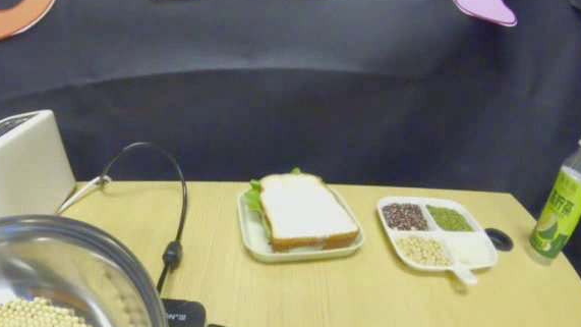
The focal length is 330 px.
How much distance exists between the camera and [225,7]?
20.69 inches

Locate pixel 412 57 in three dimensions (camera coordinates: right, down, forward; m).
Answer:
(0.245, -0.235, 0.575)

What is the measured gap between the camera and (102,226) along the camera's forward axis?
376 mm

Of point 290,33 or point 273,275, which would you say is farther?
point 290,33

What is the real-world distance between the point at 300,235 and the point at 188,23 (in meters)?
0.46

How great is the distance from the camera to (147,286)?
0.14 m

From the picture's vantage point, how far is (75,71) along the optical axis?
0.52m

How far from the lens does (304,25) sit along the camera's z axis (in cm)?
54.8

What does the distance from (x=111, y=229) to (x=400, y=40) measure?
0.61m

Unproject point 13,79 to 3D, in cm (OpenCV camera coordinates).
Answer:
(-53.3, -23.2, 47.4)

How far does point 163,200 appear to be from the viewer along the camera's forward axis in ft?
1.48

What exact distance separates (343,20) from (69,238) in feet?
1.88

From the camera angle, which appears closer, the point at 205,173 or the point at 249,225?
the point at 249,225

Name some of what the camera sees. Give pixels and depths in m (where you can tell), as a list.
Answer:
- cooktop [182,326]
- sandwich plate [302,226]: 0.369 m
- green bottle [563,197]

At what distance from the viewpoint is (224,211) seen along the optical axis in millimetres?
438

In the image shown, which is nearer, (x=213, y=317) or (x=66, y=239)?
(x=66, y=239)

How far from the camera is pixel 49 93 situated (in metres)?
0.51

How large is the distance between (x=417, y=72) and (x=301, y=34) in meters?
0.23
